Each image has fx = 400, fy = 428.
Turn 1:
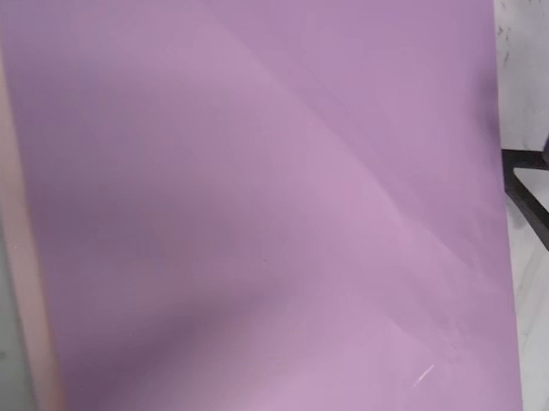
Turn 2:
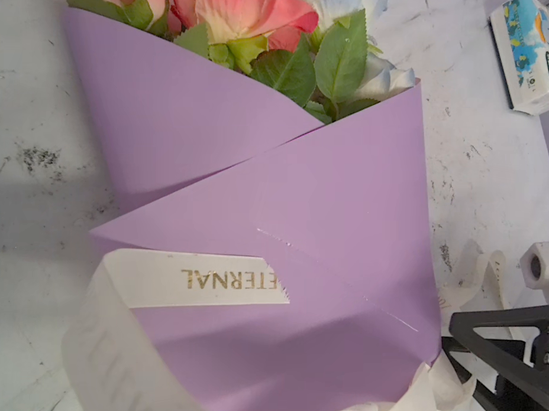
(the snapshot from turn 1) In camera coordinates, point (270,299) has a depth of 13.6 cm.
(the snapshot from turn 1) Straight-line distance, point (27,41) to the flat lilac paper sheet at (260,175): 6.8 cm.
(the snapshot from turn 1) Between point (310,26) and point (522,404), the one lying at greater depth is point (522,404).
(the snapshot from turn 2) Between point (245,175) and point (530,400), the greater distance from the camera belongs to point (530,400).
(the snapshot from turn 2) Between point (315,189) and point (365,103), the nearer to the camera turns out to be point (315,189).
